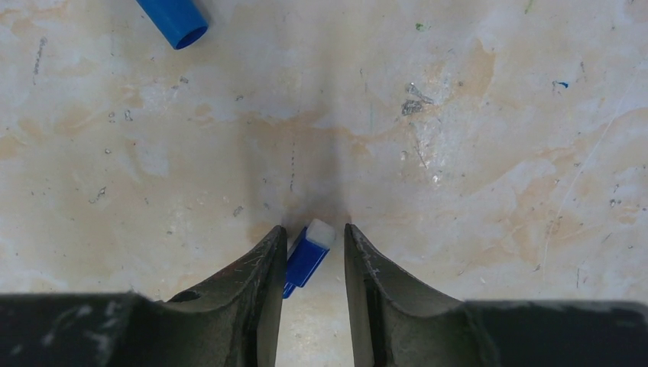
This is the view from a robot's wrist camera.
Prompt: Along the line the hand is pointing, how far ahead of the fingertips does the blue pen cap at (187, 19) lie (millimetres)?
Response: Estimated 32 millimetres.

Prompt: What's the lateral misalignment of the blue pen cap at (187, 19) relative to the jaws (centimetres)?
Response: Roughly 4 centimetres to the left for the blue pen cap at (187, 19).

